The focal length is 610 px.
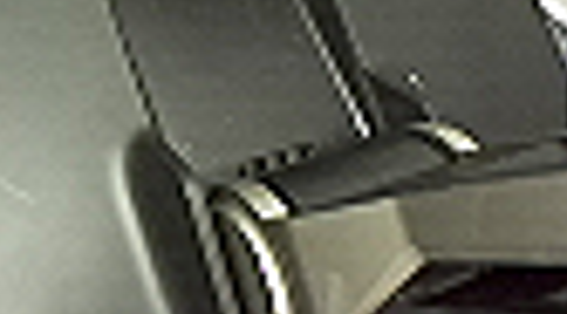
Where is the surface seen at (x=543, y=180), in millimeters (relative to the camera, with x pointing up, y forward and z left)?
(-8, 224, -87)

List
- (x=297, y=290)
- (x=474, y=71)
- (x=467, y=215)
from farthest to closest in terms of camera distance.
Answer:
(x=474, y=71) > (x=297, y=290) > (x=467, y=215)

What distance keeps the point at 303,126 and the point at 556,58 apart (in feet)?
0.860

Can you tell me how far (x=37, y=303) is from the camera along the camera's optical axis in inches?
14.09

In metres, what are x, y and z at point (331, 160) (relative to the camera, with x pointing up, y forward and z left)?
(-0.002, 0.402, -0.029)

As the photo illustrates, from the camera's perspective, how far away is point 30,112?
38.8cm

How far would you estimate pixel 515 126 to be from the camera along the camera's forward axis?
1.854 ft

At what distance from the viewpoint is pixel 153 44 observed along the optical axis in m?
0.480

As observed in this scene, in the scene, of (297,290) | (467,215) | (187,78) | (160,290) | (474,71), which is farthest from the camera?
(474,71)

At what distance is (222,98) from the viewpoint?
48.5 cm

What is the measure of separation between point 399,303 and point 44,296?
0.696 feet

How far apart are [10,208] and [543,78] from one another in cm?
47.5

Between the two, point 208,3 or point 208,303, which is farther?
point 208,3

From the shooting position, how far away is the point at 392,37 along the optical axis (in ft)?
1.763

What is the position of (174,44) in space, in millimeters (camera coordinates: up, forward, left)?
(91, 487, 88)

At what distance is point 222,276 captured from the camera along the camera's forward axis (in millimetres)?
374

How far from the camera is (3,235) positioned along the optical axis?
0.360 meters

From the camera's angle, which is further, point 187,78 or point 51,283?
point 187,78

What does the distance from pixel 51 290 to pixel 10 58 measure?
0.158 metres

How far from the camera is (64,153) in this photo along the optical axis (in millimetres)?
390

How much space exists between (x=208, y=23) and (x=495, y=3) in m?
0.268

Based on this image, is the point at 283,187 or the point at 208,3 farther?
the point at 208,3

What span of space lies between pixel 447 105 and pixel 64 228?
33.1 cm
